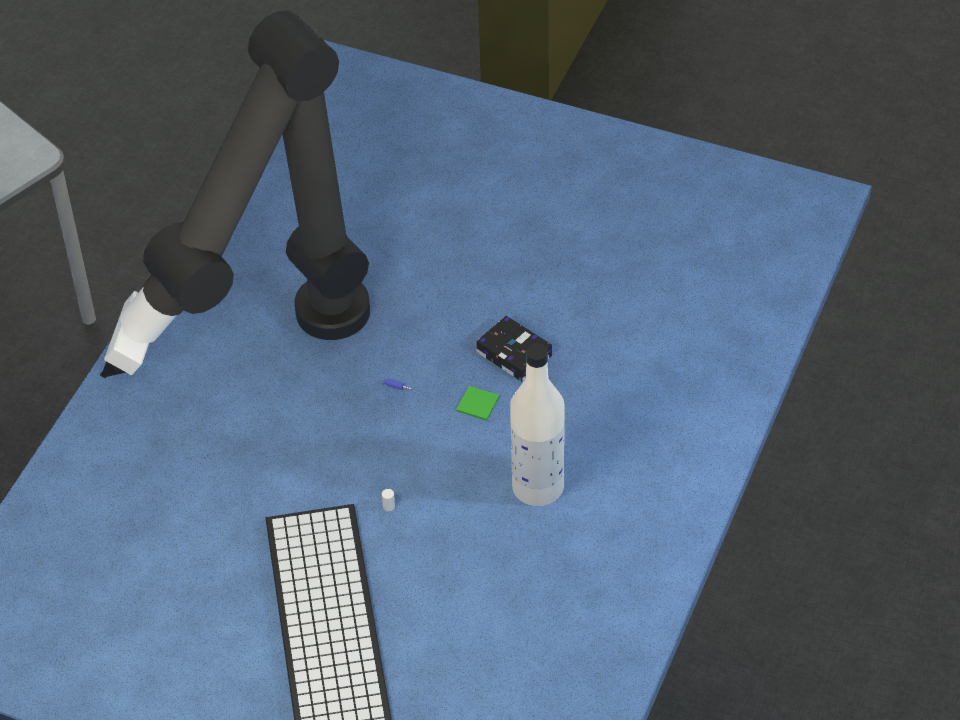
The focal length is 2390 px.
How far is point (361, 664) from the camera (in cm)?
329.0
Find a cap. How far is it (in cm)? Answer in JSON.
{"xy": [388, 500], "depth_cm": 345.7}
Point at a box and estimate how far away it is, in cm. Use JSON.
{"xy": [509, 346], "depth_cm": 364.0}
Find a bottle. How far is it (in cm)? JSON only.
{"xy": [537, 434], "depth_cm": 335.0}
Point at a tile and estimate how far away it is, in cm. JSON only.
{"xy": [477, 403], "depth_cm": 359.8}
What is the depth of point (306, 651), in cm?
330.2
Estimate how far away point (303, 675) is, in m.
3.277
